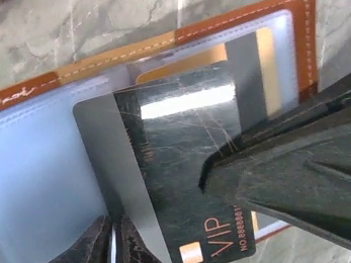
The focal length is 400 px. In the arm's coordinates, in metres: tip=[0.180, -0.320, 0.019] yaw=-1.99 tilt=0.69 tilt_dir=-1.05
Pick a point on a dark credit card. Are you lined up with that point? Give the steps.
Dark credit card: at (180, 175)
Spot straight below the gripper: (118, 215)
Offset right in the picture ~ 0.019 m
Offset up in the picture ~ 0.018 m
Picture right, in the arm's axes = (cos(yaw), sin(yaw)) = (cos(-1.99), sin(-1.99)) = (-0.407, -0.913)
Picture up, in the arm's axes = (-sin(yaw), cos(yaw)) = (0.913, -0.407)
Move = offset right * picture right + offset up * picture up = 0.019 * (-0.407, -0.913) + 0.018 * (0.913, -0.407) = (0.009, -0.025) m
Goal = tip + move = (0.180, -0.320) + (0.009, -0.025) = (0.189, -0.345) m
Distance to move = sqrt(0.009**2 + (-0.025)**2) = 0.027 m
Lined up (within 0.02 m)? 0.027 >= 0.02, so no
